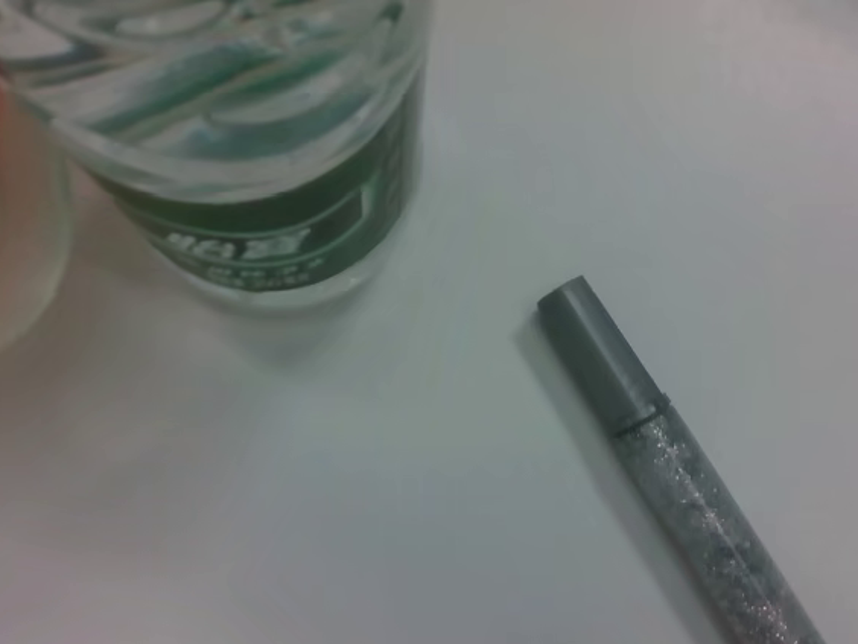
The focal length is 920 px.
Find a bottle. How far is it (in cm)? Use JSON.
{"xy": [247, 128], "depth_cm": 10.9}
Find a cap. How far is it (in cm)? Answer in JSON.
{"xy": [584, 335], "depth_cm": 19.3}
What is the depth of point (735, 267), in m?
0.206
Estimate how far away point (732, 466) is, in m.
0.200
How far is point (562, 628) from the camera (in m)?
0.195
